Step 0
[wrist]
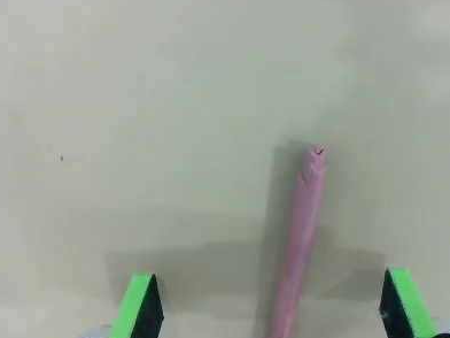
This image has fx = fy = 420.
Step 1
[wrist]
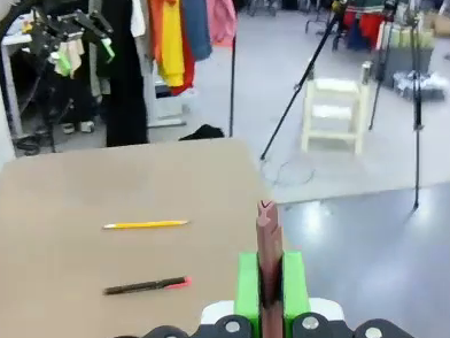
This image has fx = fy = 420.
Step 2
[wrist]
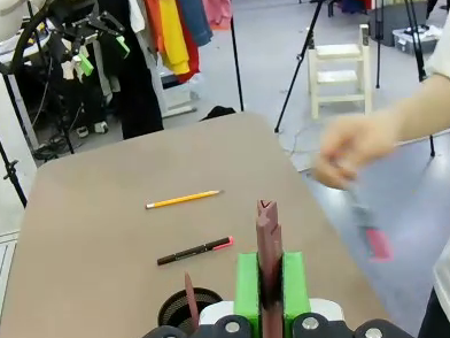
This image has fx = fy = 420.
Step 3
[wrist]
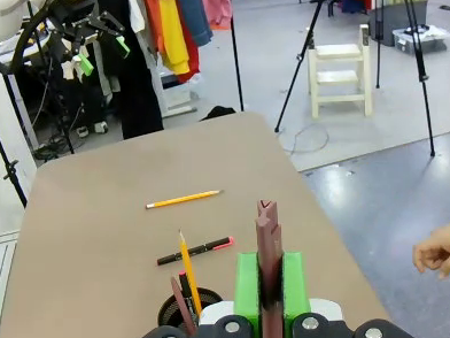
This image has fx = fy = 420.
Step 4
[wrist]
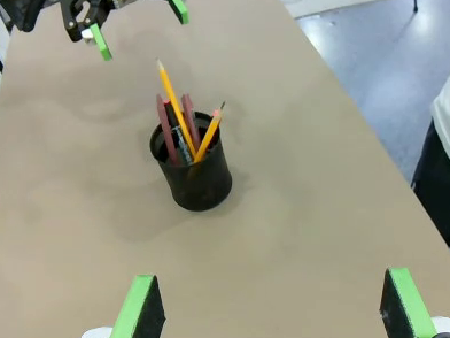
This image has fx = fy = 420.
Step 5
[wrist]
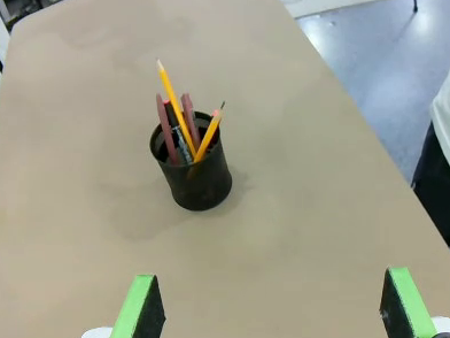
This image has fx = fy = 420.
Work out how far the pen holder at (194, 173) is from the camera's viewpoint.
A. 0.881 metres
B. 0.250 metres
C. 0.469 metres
C. 0.469 metres
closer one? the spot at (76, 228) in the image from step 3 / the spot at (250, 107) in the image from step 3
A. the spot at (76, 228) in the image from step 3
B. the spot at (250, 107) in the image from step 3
A. the spot at (76, 228) in the image from step 3
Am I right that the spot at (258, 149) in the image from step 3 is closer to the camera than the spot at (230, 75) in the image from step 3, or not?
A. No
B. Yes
B. Yes
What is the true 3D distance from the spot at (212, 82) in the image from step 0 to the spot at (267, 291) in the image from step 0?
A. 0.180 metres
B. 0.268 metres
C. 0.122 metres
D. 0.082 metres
D. 0.082 metres
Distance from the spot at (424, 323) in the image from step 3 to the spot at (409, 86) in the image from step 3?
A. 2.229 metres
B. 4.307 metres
A. 2.229 metres
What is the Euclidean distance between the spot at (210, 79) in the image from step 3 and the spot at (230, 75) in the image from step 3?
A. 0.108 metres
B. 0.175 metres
B. 0.175 metres
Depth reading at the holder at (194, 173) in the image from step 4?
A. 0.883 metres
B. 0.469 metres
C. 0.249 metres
B. 0.469 metres
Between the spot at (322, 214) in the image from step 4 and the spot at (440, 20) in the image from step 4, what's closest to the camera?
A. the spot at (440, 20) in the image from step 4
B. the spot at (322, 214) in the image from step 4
B. the spot at (322, 214) in the image from step 4
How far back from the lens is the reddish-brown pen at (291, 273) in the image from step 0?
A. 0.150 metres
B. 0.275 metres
A. 0.150 metres
